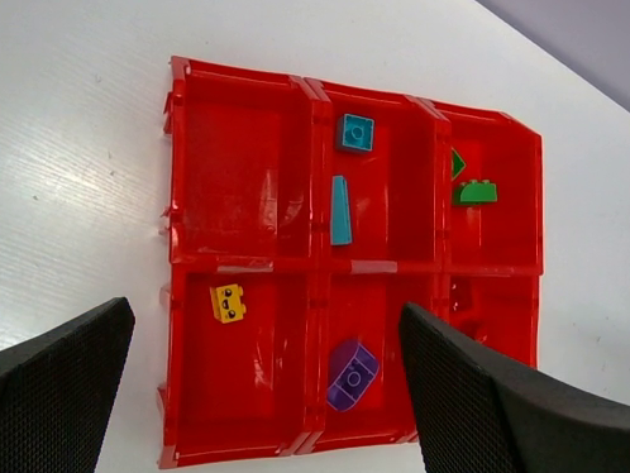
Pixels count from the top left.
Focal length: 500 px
Taking the surface at [494, 402] as the reference, how far behind it is the surface at [315, 72] in depth? Report lengths in cm. roughly 41.5 cm
Has the surface at [8, 98] got more than 20 cm of space between it and the camera? yes
Estimate how far the surface at [103, 192] lies from the surface at [494, 402] in the physical scene. Report lengths in cm. roughly 40.2 cm
Depth reading at the surface at [614, 134]? Report lengths in cm. roughly 66.5 cm
